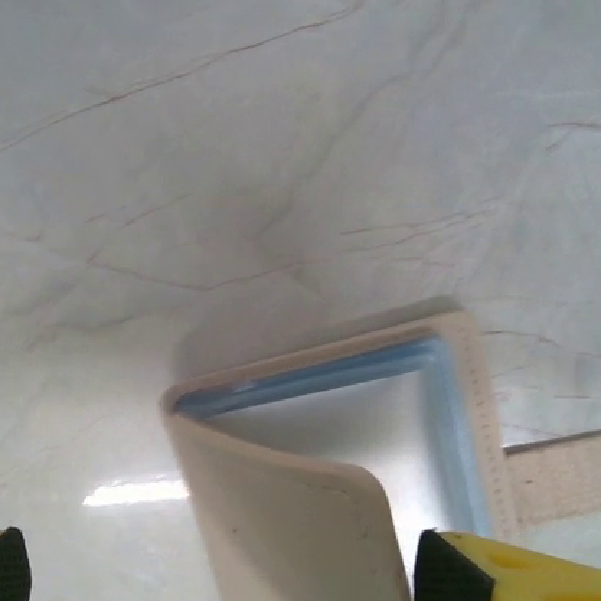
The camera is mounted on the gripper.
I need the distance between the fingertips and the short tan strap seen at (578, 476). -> 11.1 centimetres
